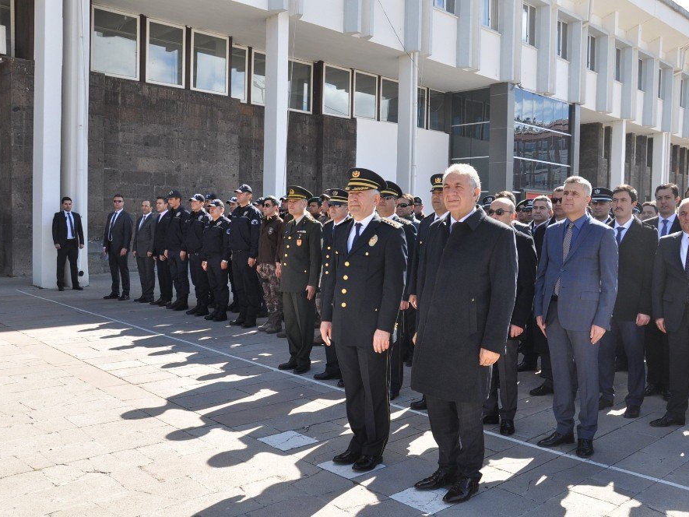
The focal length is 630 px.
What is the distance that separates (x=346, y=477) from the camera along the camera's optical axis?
408 cm

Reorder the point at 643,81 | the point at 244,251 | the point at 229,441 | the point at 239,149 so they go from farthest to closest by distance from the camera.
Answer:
the point at 643,81
the point at 239,149
the point at 244,251
the point at 229,441

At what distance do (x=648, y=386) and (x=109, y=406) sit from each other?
5237mm

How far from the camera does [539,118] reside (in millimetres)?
23070

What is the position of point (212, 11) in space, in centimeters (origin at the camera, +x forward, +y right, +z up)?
(1568, -329, 615)

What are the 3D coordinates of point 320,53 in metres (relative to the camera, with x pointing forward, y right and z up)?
(19.10, -0.73, 6.22)

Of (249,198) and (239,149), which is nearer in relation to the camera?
(249,198)

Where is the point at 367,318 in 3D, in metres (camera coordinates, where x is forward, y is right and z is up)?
(4.27, 0.15, -0.41)

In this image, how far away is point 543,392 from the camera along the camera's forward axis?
6290 millimetres

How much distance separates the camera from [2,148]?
1476 centimetres

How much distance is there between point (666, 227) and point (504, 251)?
4.38 m

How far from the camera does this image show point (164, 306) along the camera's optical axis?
453 inches

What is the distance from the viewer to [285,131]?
15.6 metres

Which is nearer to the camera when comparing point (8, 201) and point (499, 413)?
point (499, 413)

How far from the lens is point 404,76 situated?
18912mm

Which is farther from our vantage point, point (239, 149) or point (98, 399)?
point (239, 149)

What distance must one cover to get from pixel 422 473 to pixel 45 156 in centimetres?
1153

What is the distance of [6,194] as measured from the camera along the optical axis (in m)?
14.8

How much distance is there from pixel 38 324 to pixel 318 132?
12684 mm

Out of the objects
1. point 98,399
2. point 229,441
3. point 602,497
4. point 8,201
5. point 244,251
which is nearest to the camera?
point 602,497

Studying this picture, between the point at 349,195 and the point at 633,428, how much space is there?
3.15m

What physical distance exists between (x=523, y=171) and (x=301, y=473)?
20.0m

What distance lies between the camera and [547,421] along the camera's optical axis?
5.40 meters
